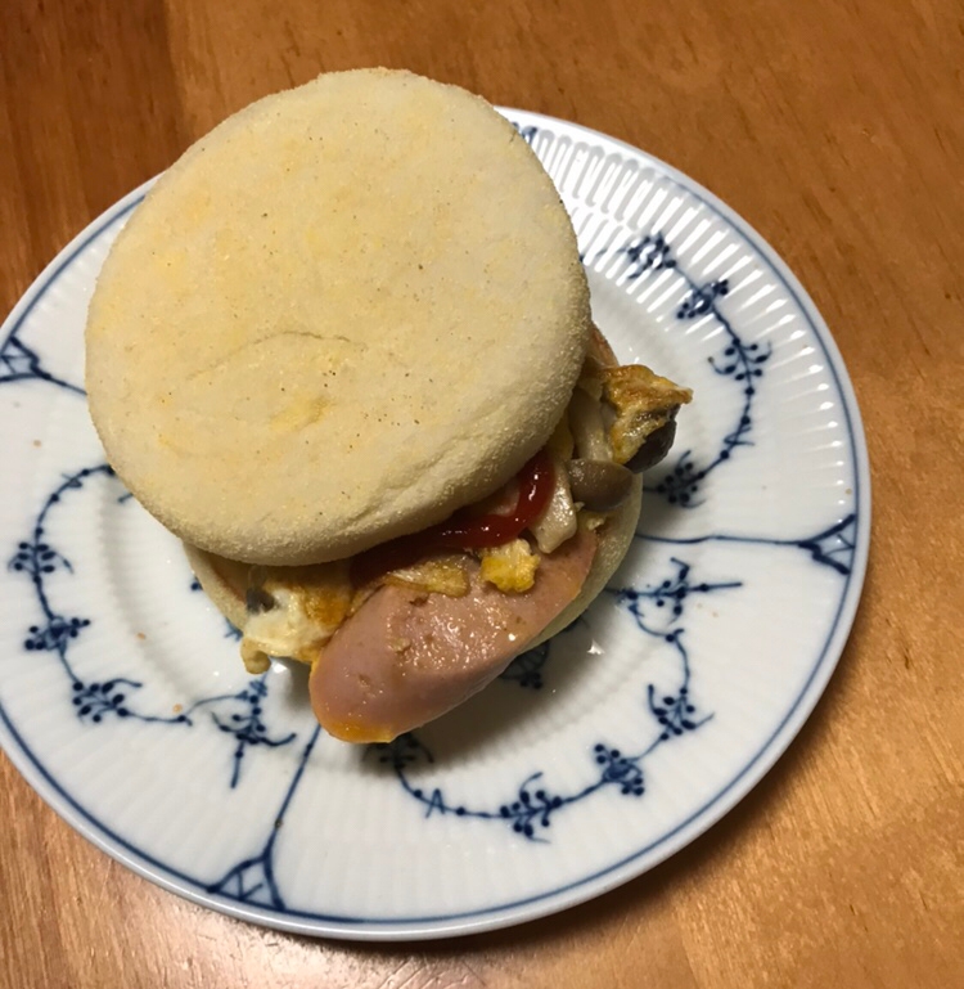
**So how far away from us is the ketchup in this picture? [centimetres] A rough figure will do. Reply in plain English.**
In this image, the depth of the ketchup is roughly 25 cm.

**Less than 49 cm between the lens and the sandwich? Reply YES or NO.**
YES

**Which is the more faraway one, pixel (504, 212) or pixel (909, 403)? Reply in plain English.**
As for pixel (504, 212) and pixel (909, 403), the farther away is pixel (909, 403).

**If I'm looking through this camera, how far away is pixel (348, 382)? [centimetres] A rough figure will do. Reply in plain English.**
Pixel (348, 382) lies at roughly 23 cm from the camera.

